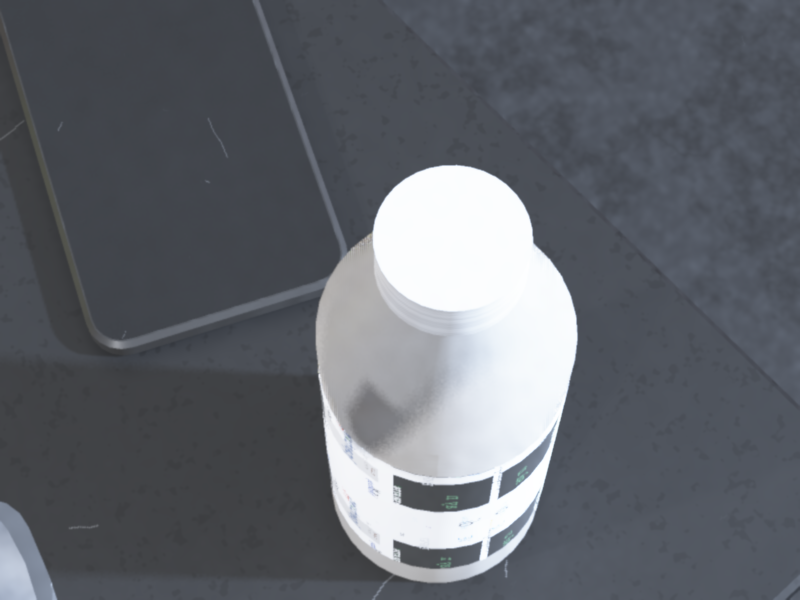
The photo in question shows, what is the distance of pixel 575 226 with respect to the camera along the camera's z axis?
1.726 feet

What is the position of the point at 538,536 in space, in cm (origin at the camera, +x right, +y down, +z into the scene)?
(3.7, 6.2, 49.2)

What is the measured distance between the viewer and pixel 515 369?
0.38m

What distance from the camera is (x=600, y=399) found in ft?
1.66

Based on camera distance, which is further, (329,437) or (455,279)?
(329,437)

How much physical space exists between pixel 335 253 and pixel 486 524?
0.10m

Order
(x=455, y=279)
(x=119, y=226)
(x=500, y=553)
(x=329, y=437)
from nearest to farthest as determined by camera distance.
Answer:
1. (x=455, y=279)
2. (x=329, y=437)
3. (x=500, y=553)
4. (x=119, y=226)

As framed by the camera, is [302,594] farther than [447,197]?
Yes

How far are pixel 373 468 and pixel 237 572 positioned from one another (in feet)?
0.31

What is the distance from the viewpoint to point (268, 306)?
51.0cm

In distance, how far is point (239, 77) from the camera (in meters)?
0.53

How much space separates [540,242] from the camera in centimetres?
52.4

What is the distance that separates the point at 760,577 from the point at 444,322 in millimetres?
176

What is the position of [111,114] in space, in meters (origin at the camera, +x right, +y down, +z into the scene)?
(-0.082, -0.053, 0.530)

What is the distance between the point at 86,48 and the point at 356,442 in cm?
18.9

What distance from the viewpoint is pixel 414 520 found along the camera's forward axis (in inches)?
17.06

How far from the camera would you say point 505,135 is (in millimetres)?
537
